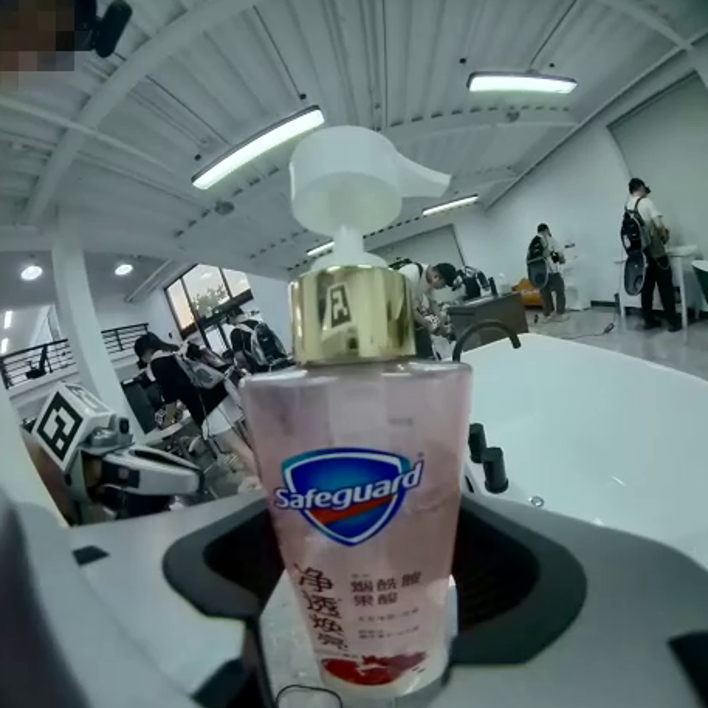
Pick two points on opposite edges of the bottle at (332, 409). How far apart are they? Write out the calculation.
Physical size ≈ 7.6 cm
Edges: (245, 403), (466, 419)
Size in the image = √((466 - 245)² + (419 - 403)²) = 222 px
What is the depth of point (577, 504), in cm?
29.8
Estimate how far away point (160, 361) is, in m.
1.233
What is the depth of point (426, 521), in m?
0.075
